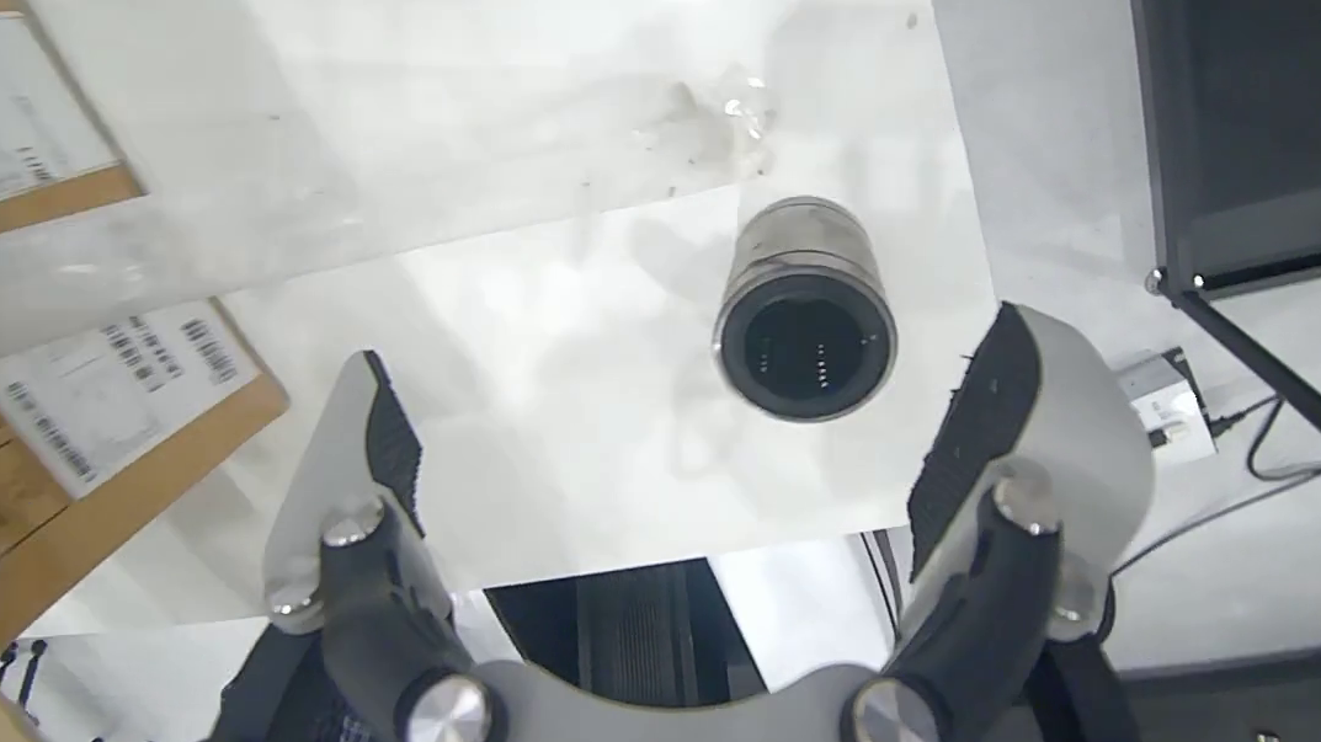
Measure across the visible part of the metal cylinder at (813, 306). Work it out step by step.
Real size ≈ 4.8 cm
Edges: (713, 338), (881, 286)
Apparent size = √((881 − 713)² + (338 − 286)²) = 176 px
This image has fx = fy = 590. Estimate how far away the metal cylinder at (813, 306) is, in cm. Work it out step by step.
Distance = focal length × real size ÷ apparent size = 590 × 4.8 ÷ 176 = 16.1 cm
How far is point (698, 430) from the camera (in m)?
0.271
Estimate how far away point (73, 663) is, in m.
1.939
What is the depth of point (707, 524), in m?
0.298
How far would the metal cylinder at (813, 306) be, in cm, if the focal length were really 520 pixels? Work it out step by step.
Distance = focal length × real size ÷ apparent size = 520 × 4.8 ÷ 176 = 14.2 cm
